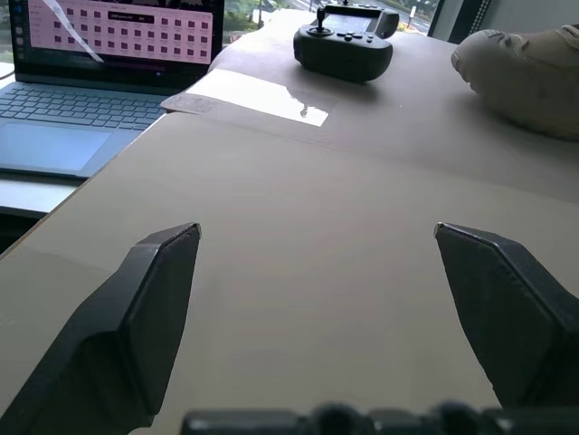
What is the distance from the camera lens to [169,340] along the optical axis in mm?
75

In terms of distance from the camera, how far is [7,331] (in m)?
0.109

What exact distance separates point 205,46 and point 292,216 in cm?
39.5

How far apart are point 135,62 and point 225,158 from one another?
35.9 cm

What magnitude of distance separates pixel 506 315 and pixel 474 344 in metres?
0.015

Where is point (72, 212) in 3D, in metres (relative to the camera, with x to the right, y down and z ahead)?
(-0.100, -0.003, 0.162)

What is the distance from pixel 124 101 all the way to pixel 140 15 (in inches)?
4.46

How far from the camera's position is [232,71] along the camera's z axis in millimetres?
334

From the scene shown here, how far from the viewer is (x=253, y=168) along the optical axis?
0.692ft

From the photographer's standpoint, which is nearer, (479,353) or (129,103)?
(479,353)

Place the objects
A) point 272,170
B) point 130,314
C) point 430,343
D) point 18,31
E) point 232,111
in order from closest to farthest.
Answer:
1. point 130,314
2. point 430,343
3. point 272,170
4. point 232,111
5. point 18,31

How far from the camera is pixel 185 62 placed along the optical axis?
1.589 feet

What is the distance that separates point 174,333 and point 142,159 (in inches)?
5.93

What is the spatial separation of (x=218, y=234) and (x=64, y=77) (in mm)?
457

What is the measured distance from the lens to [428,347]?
0.400 ft

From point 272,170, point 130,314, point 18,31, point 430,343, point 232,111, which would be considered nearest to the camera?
point 130,314

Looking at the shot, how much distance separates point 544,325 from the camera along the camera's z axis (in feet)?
0.205

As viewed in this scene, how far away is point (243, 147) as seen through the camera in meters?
0.228

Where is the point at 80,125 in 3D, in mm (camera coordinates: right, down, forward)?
(-239, -106, 402)

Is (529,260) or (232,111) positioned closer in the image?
(529,260)

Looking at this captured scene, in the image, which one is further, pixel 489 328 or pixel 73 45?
pixel 73 45

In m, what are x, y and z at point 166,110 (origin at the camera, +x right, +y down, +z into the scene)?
(-0.091, -0.079, 0.261)

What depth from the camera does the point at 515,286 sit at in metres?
0.070
